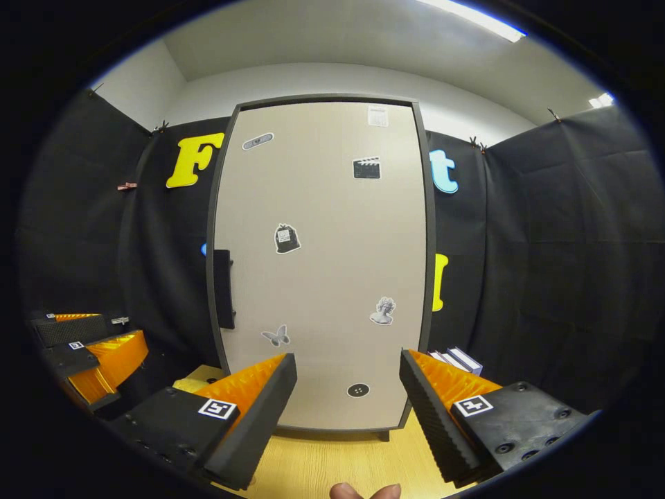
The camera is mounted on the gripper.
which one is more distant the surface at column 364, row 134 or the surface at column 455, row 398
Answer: the surface at column 364, row 134
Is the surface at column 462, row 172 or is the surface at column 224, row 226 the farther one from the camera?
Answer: the surface at column 462, row 172
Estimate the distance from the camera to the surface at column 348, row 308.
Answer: 30.8 centimetres
